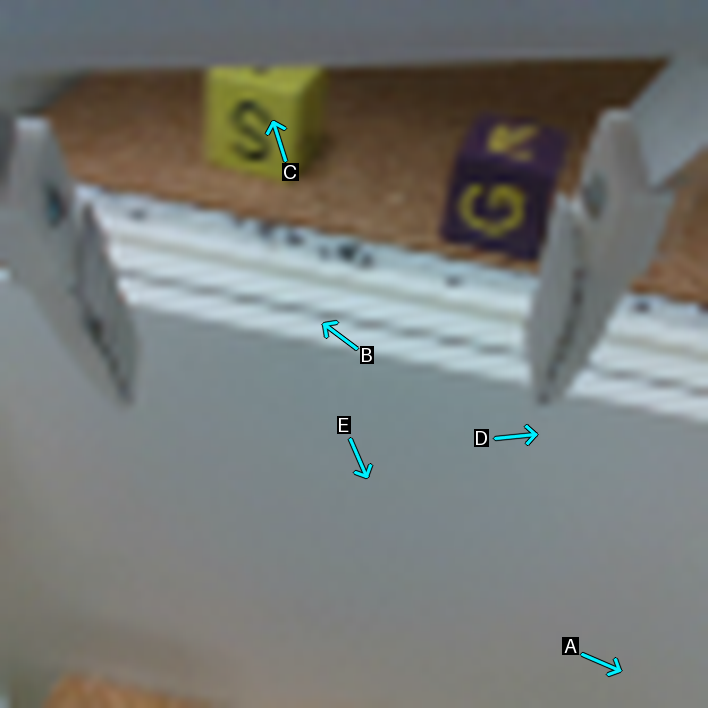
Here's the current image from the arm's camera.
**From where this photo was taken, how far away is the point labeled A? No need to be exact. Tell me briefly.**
34 cm.

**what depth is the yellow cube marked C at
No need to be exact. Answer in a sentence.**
I'd estimate 32 cm.

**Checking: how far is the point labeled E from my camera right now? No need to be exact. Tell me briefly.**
Roughly 31 cm.

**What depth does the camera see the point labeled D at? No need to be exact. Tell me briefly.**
Maybe 28 cm.

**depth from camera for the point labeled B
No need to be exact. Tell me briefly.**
Estimated at 29 cm.

